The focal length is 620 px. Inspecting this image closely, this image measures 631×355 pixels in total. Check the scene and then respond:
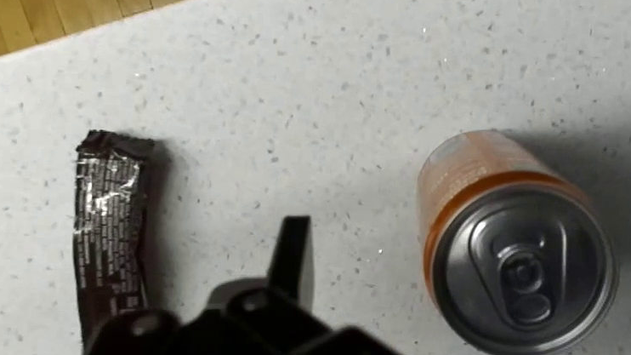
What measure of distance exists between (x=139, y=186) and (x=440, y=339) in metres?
0.153

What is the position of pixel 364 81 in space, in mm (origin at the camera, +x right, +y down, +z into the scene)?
(22, -42, 274)

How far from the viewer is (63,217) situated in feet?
0.992

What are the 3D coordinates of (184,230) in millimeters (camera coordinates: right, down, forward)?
(-61, 25, 297)

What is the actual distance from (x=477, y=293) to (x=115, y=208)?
0.163m

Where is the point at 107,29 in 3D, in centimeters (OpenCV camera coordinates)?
(-9.1, -6.5, 28.3)

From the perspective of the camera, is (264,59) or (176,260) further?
(176,260)

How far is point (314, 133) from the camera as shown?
28.1 centimetres

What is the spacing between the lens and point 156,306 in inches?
12.00

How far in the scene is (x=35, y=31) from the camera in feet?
3.888

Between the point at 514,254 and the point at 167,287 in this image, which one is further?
the point at 167,287

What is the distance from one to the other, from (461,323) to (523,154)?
0.210ft

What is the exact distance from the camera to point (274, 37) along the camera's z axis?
275 millimetres

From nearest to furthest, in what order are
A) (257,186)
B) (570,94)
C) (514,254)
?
(514,254) < (570,94) < (257,186)

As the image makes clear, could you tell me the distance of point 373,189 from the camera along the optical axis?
0.926 feet

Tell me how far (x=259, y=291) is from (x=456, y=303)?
76 mm

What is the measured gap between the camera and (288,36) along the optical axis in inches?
10.80

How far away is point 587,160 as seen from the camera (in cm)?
26.9

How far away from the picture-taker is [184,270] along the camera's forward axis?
0.985 feet

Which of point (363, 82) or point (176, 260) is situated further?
point (176, 260)

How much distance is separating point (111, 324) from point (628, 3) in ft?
0.793

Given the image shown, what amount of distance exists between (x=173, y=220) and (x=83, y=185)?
0.142ft

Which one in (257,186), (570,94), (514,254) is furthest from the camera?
(257,186)
